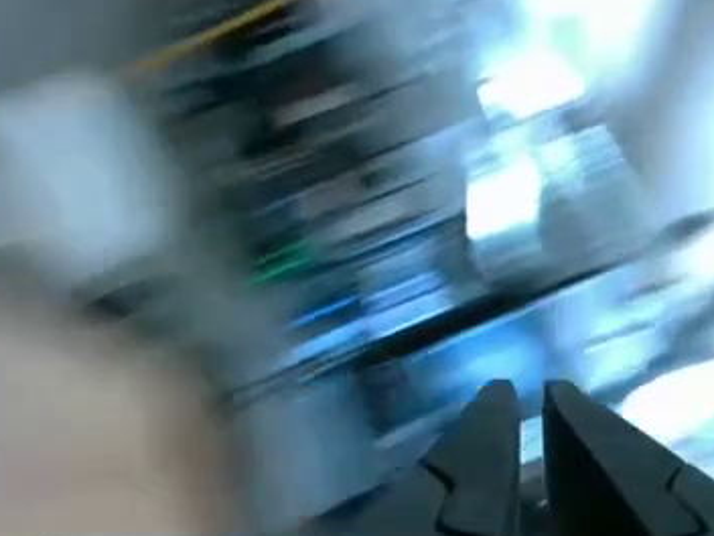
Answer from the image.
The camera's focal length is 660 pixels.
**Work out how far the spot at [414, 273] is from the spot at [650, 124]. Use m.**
1.43 meters

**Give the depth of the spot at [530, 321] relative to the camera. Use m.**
3.29 meters

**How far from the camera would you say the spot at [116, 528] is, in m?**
0.60 meters

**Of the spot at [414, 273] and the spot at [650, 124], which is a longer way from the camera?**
the spot at [414, 273]

